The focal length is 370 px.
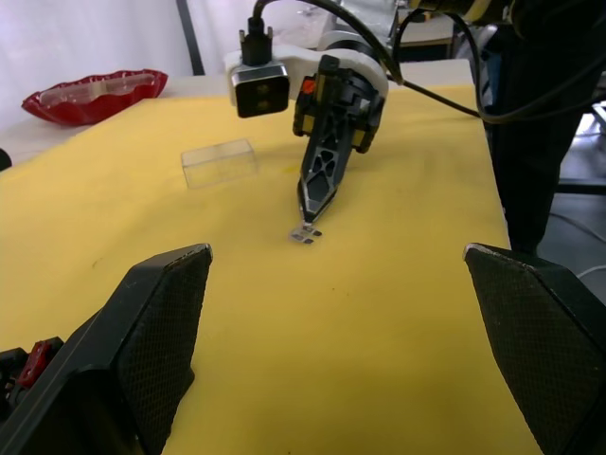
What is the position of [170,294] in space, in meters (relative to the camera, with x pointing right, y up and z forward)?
(-0.026, -0.013, 0.073)

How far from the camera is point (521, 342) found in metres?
0.077

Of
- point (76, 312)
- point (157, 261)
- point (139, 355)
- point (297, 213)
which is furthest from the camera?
point (297, 213)

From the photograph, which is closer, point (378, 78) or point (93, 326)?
point (93, 326)

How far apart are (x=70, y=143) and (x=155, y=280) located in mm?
535

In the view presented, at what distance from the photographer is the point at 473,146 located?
335 millimetres

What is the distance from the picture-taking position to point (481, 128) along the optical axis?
0.367m

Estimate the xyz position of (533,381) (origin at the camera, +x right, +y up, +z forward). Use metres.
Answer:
(0.045, -0.030, 0.073)

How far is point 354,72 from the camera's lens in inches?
10.55

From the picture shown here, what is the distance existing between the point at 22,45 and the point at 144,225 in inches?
29.52

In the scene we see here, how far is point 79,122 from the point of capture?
0.627 m

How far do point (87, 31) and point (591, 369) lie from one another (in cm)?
110.7

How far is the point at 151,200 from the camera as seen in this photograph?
32.3cm

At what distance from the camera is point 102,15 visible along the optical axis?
91.6cm

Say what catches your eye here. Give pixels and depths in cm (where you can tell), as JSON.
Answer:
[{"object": "clear cover", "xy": [219, 160]}, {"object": "small fuse", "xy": [305, 233], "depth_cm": 24.9}]

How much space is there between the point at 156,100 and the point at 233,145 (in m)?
0.372

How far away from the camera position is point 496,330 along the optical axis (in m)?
0.087

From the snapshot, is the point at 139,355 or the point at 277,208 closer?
the point at 139,355
